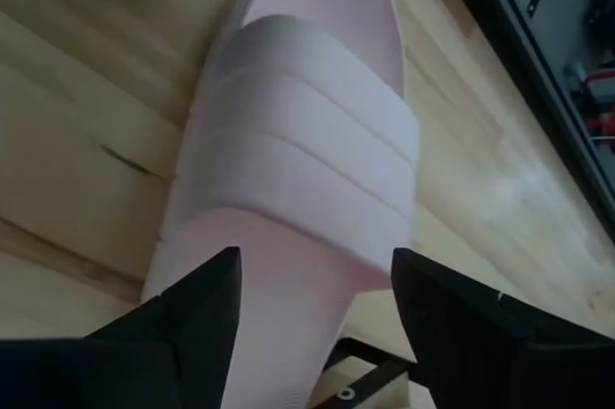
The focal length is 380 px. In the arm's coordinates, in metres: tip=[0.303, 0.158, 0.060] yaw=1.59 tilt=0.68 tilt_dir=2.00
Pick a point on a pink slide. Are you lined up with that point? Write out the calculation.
Pink slide: at (293, 191)
Going straight down, the gripper lands at: (248, 248)
Gap right in the image ≈ -0.001 m
Gap up in the image ≈ 0.023 m
Image right, in the arm's axes = (cos(yaw), sin(yaw)) = (cos(1.59), sin(1.59)) = (-0.019, 1.000)
Image up, in the arm's axes = (-sin(yaw), cos(yaw)) = (-1.000, -0.019)
Move = gap right · image right + gap up · image up = -0.001 · (-0.019, 1.000) + 0.023 · (-1.000, -0.019) = (-0.023, -0.001) m
Target = tip + move = (0.303, 0.158) + (-0.023, -0.001) = (0.280, 0.157) m
Length of the move = √((-0.023)² + (-0.001)²) = 0.023 m
Lined up (within 0.02 m)? 0.023 ≥ 0.02, so no
